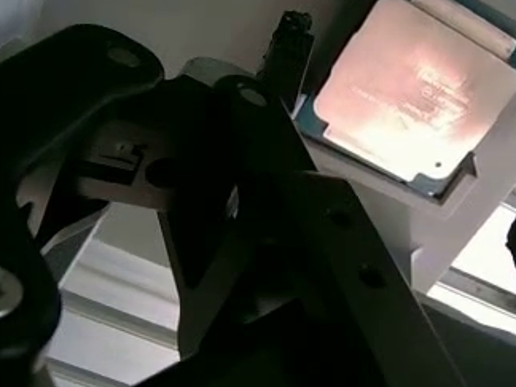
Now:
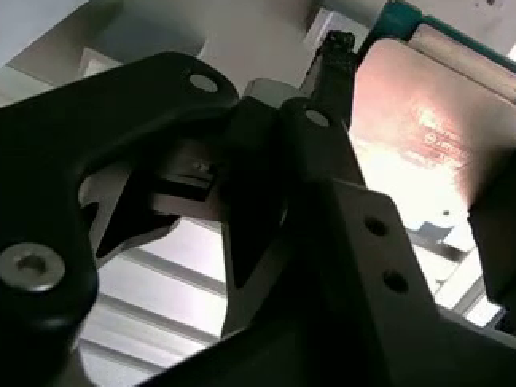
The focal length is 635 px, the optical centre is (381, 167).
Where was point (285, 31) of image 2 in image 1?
hidden
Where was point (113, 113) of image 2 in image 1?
on the gripper
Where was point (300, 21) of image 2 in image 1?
hidden
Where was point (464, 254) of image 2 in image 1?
hidden
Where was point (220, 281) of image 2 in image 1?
out of view
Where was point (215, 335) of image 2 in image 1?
out of view
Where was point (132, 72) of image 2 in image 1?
on the gripper
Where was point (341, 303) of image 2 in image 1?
on the gripper
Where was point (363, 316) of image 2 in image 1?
on the gripper
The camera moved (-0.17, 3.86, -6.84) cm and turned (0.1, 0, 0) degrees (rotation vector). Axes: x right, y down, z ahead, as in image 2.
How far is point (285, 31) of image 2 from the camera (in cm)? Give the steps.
In image 1: hidden, so can't triangulate
Estimated depth ≈ 24.9 cm
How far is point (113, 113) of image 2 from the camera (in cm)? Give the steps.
In image 1: it moves with the camera, so can't triangulate
Estimated depth ≈ 9.1 cm
